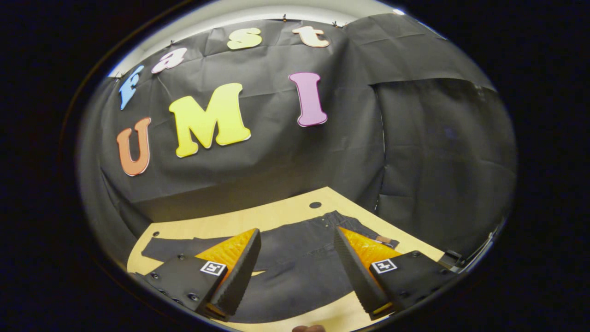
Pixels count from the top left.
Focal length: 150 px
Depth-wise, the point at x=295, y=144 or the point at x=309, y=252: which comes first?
point at x=309, y=252
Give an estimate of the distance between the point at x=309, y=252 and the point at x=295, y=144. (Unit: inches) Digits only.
19.5
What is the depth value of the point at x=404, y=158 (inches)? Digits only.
29.7
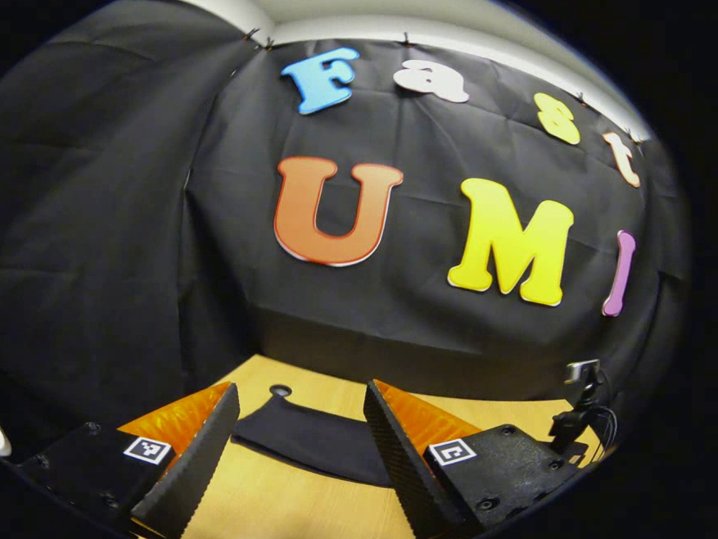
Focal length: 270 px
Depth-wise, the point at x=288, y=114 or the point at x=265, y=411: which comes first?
point at x=265, y=411
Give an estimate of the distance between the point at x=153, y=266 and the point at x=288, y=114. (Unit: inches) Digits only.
24.7
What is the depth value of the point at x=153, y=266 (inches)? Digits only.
20.9
